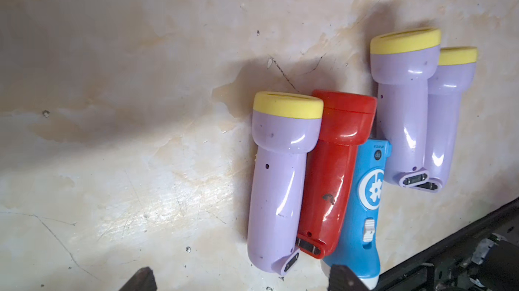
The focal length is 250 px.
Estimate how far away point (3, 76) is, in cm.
12.9
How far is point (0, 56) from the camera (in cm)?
12.7
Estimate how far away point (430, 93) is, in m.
0.210
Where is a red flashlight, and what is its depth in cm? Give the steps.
Location: (349, 110)
Endpoints: (325, 256), (345, 92)
Size in pixels = √((345 − 325)² + (256 − 92)²) = 165 px
True size ≈ 11.7 cm
Distance = focal length × true size ÷ size in pixels = 250 × 11.7 ÷ 165 = 17.7 cm
